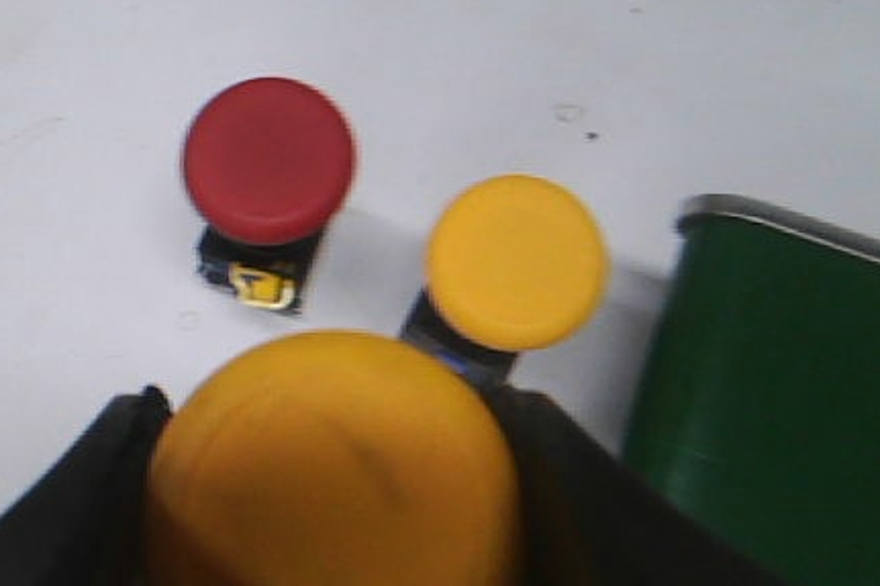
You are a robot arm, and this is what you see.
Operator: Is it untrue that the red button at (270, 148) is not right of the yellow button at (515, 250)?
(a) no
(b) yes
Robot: a
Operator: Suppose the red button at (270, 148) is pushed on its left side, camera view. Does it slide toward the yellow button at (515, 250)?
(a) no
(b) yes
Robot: b
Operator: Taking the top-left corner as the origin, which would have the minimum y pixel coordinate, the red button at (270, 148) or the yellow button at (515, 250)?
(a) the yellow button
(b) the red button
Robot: b
